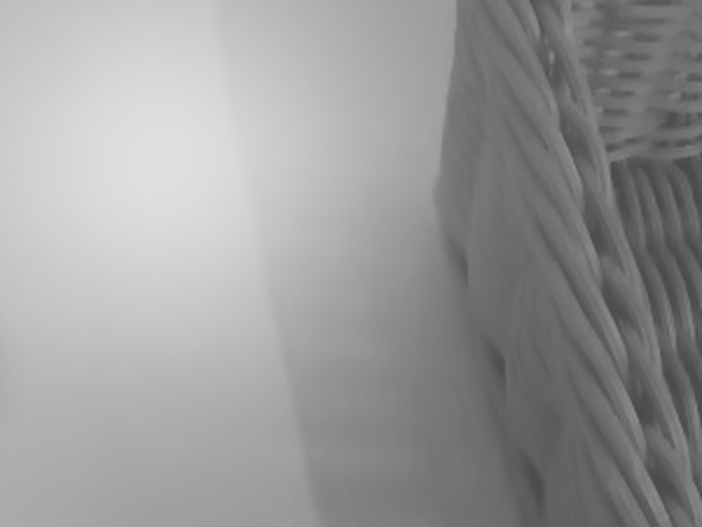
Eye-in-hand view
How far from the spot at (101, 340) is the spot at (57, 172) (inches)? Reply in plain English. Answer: The actual distance between the spot at (57, 172) and the spot at (101, 340) is close to 1.5in.
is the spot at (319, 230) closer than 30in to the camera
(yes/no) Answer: Yes
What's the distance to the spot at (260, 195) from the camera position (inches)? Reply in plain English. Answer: The estimated depth of the spot at (260, 195) from the camera is 12.3in.
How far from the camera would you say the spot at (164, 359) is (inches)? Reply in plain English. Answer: The distance between the lens and the spot at (164, 359) is 11.3in.
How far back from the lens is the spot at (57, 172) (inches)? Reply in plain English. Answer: The spot at (57, 172) has a depth from the camera of 11.7in.
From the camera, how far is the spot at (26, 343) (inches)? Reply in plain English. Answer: The camera is separated from the spot at (26, 343) by 11.0in.
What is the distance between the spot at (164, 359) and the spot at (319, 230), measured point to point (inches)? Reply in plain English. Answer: As the crow flies, the spot at (164, 359) to the spot at (319, 230) is 1.9in.
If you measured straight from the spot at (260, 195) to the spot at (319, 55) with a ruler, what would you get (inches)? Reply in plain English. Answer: Taking depth into account, the spot at (260, 195) and the spot at (319, 55) are 1.7in apart.
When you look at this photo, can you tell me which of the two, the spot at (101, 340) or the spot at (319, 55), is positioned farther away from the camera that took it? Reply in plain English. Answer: Of the two, the spot at (101, 340) and the spot at (319, 55), the farther is the spot at (319, 55).
